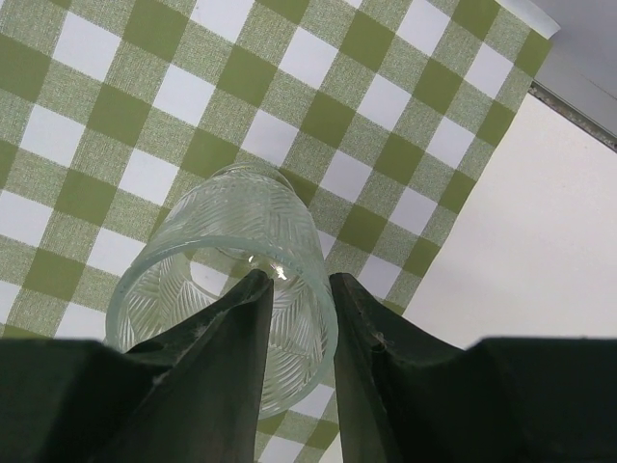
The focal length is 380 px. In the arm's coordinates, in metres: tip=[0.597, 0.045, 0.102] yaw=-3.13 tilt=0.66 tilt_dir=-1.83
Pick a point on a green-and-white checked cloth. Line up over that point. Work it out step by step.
Green-and-white checked cloth: pixel (382, 103)
Spot straight below the gripper: (274, 228)
Error right in the image ≈ 0.064 m
Error up in the image ≈ 0.072 m
Image right, in the arm's axes = (cos(yaw), sin(yaw)) = (cos(-3.13), sin(-3.13)) = (-1.000, -0.012)
Image up, in the arm's axes = (-sin(yaw), cos(yaw)) = (0.012, -1.000)
Move = error right · image right + error up · image up = 0.064 · (-1.000, -0.012) + 0.072 · (0.012, -1.000) = (-0.063, -0.073) m
Goal = tip + move = (0.597, 0.045) + (-0.063, -0.073) = (0.534, -0.028) m
Length of the move = √((-0.063)² + (-0.073)²) = 0.096 m
Already lined up (within 0.02 m)? 0.096 ≥ 0.02, so no
